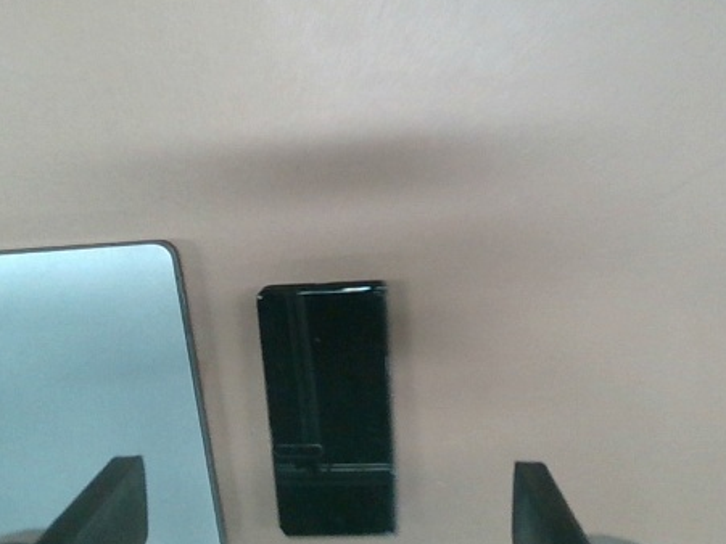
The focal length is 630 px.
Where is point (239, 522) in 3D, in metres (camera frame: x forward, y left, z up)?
(0.394, 0.077, -0.156)

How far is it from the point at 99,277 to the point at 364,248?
0.14 metres

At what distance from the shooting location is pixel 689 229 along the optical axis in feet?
1.09

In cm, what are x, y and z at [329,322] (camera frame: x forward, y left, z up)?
(34.5, 1.8, -2.8)

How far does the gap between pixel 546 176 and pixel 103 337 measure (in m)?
0.26

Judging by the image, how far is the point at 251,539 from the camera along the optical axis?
39.7 centimetres

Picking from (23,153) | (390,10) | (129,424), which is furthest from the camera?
(129,424)

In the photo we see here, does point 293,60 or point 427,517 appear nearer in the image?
point 293,60

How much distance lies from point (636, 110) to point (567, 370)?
149mm

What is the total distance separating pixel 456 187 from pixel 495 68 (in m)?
0.06

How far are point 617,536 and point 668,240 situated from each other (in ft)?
0.60

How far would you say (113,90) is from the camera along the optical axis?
32.2cm

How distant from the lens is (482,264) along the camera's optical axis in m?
0.34

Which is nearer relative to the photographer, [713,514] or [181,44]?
[181,44]

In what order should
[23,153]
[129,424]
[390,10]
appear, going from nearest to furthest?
[390,10] < [23,153] < [129,424]

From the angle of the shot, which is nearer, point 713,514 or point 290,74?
point 290,74

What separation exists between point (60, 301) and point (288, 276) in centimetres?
12.6

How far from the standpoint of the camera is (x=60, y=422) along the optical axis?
36.6cm

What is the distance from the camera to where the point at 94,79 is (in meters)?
0.32

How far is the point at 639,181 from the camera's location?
32.6 centimetres

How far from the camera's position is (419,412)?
1.208 ft

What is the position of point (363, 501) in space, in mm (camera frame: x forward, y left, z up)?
(375, 0, -136)

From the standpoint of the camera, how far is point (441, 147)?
325mm
